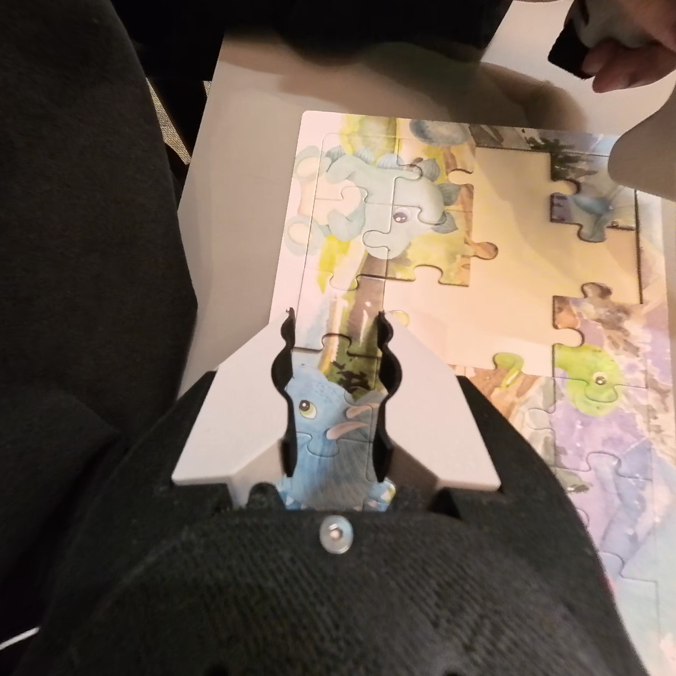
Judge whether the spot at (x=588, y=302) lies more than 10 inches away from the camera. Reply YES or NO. NO
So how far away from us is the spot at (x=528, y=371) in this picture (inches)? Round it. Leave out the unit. 6
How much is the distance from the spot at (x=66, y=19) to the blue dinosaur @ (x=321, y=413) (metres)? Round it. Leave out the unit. 0.19
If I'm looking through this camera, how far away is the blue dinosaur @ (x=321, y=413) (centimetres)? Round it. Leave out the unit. 15
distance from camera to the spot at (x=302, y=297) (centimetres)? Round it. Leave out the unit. 16
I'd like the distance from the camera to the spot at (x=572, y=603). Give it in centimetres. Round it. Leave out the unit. 5
